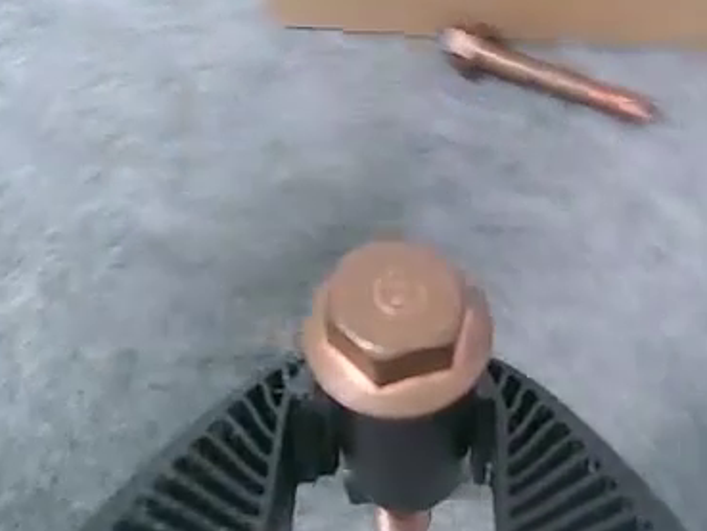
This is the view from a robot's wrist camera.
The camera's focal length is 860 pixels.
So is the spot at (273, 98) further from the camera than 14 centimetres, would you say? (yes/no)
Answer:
Yes
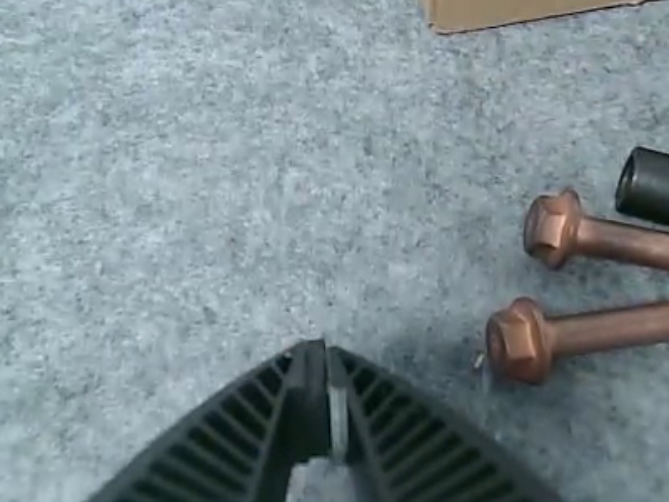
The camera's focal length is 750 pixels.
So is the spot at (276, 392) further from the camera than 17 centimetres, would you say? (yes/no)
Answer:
No
